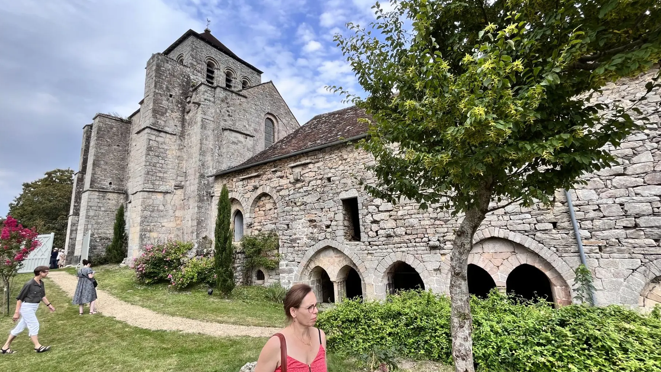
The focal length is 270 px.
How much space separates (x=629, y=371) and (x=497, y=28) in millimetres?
4073

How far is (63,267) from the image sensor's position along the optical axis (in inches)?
604

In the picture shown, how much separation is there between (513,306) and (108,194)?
19.6m

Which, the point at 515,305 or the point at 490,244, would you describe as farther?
the point at 490,244

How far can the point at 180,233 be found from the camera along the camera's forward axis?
1353 centimetres

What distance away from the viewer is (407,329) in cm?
446

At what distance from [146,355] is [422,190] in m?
5.32

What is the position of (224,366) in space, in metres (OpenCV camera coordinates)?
(-1.63, 2.78, 4.21)

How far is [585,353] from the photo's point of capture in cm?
323

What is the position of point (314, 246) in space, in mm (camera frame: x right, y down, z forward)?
(-534, 2058, 9291)

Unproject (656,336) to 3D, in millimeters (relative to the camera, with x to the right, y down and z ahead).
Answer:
(3783, 1748, 3214)

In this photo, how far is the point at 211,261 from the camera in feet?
36.3

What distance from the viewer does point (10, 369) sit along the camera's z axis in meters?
4.21

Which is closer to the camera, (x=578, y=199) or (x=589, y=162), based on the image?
(x=589, y=162)

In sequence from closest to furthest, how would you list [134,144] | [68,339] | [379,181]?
[68,339] → [379,181] → [134,144]

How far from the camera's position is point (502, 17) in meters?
3.32

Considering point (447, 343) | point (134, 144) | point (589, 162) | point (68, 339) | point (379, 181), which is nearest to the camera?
point (589, 162)

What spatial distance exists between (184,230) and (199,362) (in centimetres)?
1021

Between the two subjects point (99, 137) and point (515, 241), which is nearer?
point (515, 241)

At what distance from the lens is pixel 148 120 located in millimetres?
13547

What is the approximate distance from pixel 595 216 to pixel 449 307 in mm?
4107

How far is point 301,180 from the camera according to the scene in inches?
396

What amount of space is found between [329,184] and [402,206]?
265 cm
